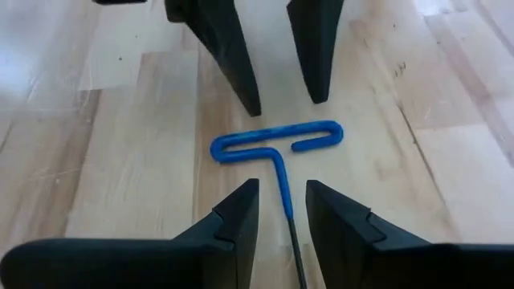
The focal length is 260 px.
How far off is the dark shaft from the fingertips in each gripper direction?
Right by 0.3 inches / down by 1.4 inches / forward by 0.2 inches.
